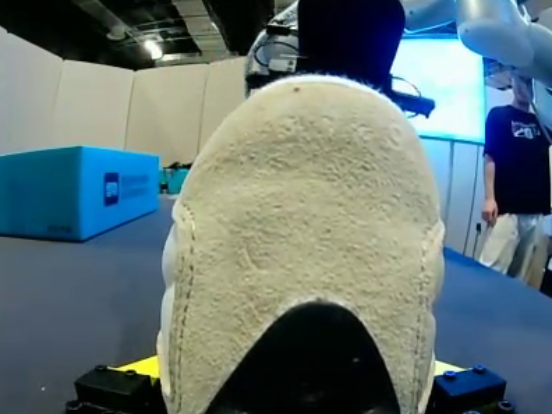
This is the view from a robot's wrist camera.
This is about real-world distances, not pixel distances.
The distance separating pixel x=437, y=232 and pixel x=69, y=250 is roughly 41.6 cm.
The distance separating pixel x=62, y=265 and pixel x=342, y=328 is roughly 34.0 cm.
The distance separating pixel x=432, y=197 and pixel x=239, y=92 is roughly 252.5 cm.
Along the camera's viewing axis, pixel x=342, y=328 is 5.2 cm out.
